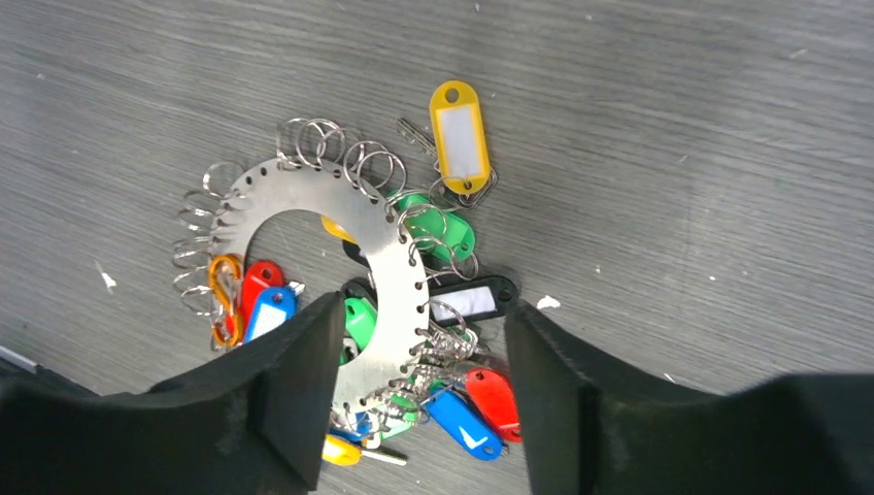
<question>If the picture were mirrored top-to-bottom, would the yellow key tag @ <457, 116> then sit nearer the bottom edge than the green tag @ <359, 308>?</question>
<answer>Yes</answer>
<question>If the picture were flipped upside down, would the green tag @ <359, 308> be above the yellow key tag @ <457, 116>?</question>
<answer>Yes</answer>
